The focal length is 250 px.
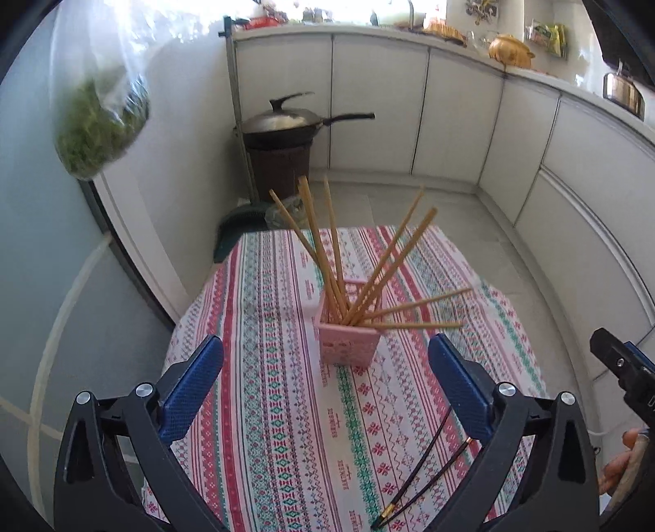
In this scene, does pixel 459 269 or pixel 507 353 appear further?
pixel 459 269

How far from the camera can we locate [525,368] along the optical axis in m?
0.30

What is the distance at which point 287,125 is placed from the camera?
0.72m

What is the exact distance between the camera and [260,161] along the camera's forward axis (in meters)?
0.84

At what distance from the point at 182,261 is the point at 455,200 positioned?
1.26 m

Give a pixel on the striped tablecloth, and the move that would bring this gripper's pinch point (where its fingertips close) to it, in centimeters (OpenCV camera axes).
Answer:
(266, 348), offset (-8.8, 8.3, 21.6)

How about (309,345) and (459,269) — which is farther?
(459,269)

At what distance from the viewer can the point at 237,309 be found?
15.52 inches

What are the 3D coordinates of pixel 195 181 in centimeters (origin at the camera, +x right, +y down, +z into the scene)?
(-40.0, -26.2, 66.1)

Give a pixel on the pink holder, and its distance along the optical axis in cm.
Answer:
[349, 342], 28.4 cm

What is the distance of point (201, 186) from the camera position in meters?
0.70

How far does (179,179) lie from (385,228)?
1.801 ft

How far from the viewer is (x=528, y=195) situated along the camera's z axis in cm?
76.5

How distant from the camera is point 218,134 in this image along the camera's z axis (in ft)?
2.53

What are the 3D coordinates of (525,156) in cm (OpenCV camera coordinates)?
(82.9, -46.5, 73.7)

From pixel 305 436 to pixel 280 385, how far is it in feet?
0.26

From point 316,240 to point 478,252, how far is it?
35.09 inches

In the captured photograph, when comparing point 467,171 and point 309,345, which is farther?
point 467,171

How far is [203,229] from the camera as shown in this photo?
2.445ft
